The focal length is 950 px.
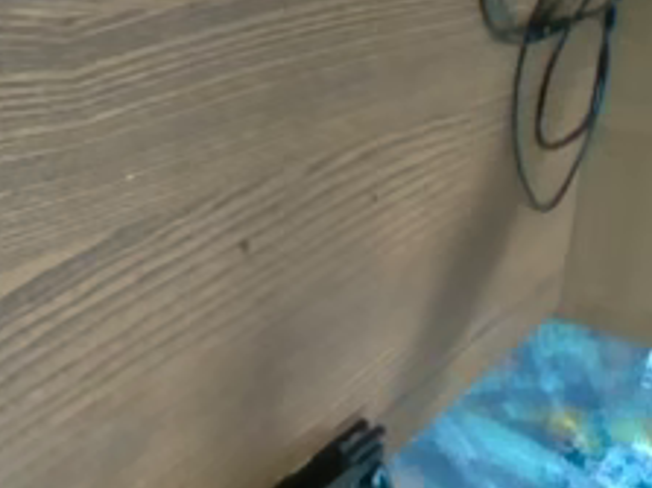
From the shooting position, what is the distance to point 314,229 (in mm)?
554

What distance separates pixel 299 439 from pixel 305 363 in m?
0.054

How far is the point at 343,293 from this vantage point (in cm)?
60.3

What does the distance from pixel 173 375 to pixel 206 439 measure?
0.180 feet

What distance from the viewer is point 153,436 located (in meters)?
0.474

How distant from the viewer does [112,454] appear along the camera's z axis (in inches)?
17.76

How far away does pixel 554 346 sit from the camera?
3.427ft

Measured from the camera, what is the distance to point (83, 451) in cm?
43.3

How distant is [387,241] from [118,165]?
0.859 ft

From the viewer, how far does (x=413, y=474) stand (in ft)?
3.985

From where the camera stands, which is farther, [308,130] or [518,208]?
[518,208]

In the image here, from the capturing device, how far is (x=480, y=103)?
706 millimetres

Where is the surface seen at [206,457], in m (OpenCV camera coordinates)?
(-0.065, 0.117, 0.516)

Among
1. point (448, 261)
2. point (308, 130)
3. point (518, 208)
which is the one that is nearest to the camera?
point (308, 130)

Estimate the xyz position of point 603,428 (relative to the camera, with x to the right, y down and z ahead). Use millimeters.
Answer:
(312, 207, 1038)

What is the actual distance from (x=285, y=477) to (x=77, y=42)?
1.058 feet

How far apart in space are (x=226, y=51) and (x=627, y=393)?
71.9 centimetres

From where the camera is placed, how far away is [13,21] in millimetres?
350

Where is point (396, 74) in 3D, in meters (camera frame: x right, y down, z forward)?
(0.044, -0.102, 0.589)

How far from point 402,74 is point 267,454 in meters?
0.247

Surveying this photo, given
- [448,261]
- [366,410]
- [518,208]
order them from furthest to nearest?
[518,208], [448,261], [366,410]
